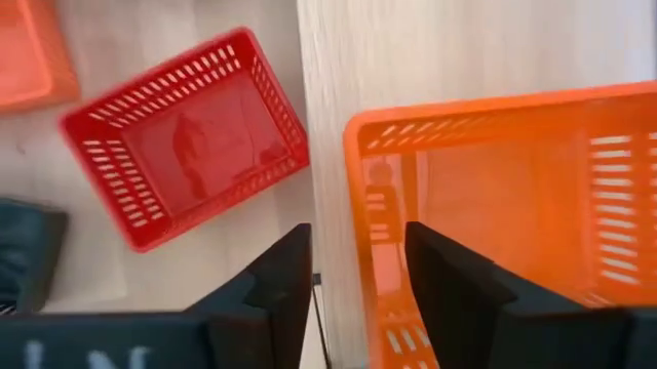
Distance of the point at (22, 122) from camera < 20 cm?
No

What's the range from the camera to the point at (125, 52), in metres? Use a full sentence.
Relative to the camera, the point at (125, 52) sits at a depth of 0.286 m.

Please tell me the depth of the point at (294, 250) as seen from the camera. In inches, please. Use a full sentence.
Looking through the camera, the point at (294, 250) is about 3.3 in away.

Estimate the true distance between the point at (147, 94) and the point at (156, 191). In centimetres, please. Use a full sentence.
The vector from the point at (147, 94) to the point at (156, 191) has a length of 8.5 cm.

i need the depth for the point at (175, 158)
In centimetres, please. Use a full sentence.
Looking through the camera, the point at (175, 158) is about 29.5 cm away.

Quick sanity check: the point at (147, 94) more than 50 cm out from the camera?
No

